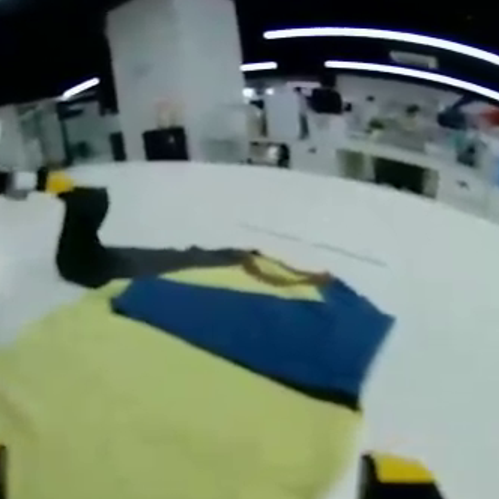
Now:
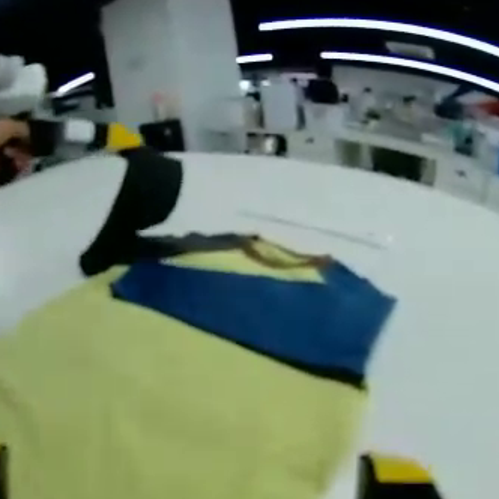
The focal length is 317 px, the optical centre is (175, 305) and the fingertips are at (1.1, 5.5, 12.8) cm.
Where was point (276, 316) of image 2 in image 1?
[273, 334]
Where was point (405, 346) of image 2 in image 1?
[401, 366]
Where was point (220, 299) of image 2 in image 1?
[217, 316]
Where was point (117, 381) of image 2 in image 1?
[115, 396]
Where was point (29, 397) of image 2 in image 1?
[28, 406]
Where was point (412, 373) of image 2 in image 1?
[408, 393]
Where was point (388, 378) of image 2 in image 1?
[383, 398]
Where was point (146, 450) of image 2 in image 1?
[141, 464]
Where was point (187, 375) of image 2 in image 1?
[183, 392]
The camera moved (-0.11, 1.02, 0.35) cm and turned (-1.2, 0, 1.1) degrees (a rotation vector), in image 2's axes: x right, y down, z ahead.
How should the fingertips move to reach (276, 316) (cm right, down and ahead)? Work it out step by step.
In image 1: (273, 334)
Lens distortion: small
Without the rotation = (273, 334) rotated by (1.2, 0, -1.1) degrees = (273, 325)
Parallax in y = 325 - 316 = 9 px, too small to triangulate
Depth: about 30.7 cm
Right of the camera: about 10.2 cm
Down from the camera: about 1.1 cm
Offset = (right, down, depth) - fingertips = (10.2, 1.1, 30.7) - (1.1, 5.5, 12.8) = (9.1, -4.4, 17.9) cm
Between the fingers? no
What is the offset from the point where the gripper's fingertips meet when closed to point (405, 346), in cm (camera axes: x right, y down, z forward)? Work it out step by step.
In image 1: (401, 366)
Lens distortion: too large to triangulate
Depth: about 24.7 cm
Right of the camera: about 22.3 cm
Down from the camera: about 4.0 cm
Offset = (right, down, depth) - fingertips = (22.3, 4.0, 24.7) - (1.1, 5.5, 12.8) = (21.2, -1.5, 11.9) cm
Between the fingers? no
